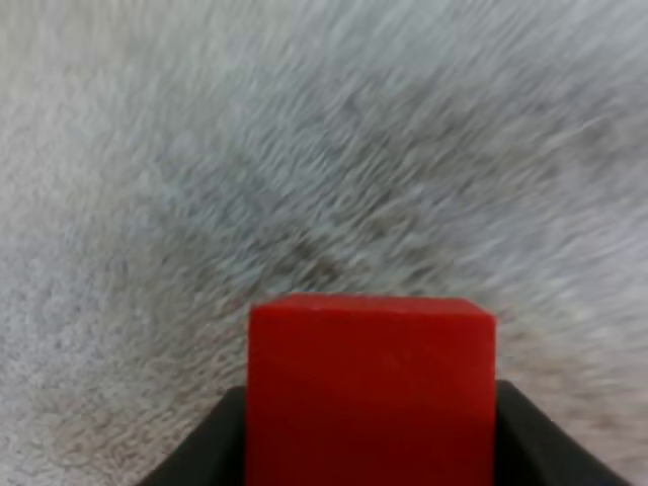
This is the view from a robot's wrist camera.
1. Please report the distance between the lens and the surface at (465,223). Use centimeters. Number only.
15.8
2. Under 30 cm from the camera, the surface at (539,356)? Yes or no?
Yes
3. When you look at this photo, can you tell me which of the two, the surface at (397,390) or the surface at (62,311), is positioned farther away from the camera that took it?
surface at (62,311)
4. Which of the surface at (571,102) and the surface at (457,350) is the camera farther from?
surface at (571,102)
